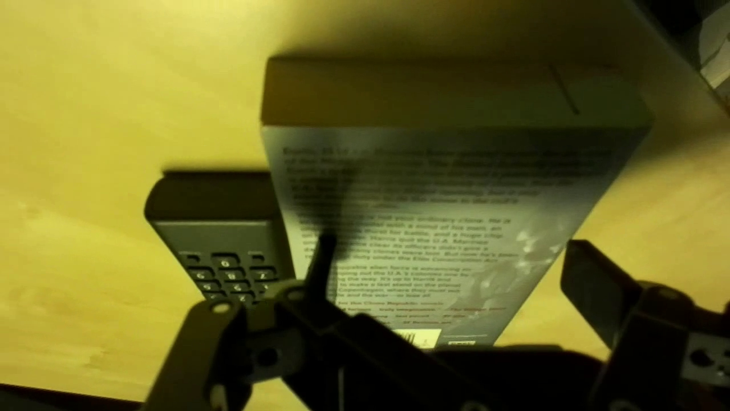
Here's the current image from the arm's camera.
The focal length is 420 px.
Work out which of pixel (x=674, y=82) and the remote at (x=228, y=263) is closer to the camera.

Pixel (x=674, y=82) is nearer the lens.

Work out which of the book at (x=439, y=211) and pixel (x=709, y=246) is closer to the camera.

The book at (x=439, y=211) is nearer the lens.

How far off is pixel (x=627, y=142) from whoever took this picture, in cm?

It's 11.5cm away.

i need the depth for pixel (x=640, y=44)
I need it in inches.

The camera is 4.9in from pixel (x=640, y=44).

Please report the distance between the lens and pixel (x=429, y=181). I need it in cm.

I'd estimate 12.8cm.

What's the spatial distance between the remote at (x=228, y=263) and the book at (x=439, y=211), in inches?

About 3.7in, straight-line.

